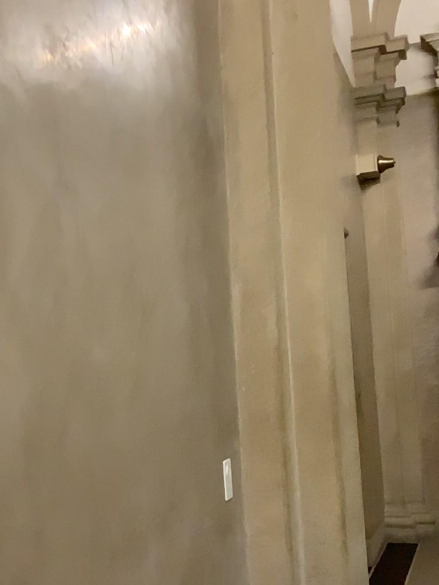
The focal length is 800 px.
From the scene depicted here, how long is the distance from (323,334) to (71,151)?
5.70 feet

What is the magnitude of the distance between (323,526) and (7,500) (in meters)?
2.06

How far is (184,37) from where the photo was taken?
2.96 m

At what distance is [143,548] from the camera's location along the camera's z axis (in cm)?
222

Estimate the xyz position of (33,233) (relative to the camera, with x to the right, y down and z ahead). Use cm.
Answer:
(-41, -13, 177)

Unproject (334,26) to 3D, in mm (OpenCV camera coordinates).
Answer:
(509, -1178, 3596)

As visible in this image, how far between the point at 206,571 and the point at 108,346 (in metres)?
1.07

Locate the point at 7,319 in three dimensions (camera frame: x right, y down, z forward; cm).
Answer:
(-44, 6, 164)

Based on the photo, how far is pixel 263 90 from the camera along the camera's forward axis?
3.33 metres

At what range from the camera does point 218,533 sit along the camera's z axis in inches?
116

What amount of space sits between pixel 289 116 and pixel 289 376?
1077 mm

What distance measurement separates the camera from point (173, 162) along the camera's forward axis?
2.71m

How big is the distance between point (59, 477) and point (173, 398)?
2.53 feet

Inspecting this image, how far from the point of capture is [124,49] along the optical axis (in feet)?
7.76

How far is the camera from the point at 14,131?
1.73m

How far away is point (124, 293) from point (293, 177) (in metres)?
1.37

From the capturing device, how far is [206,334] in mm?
2955

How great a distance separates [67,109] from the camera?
198cm
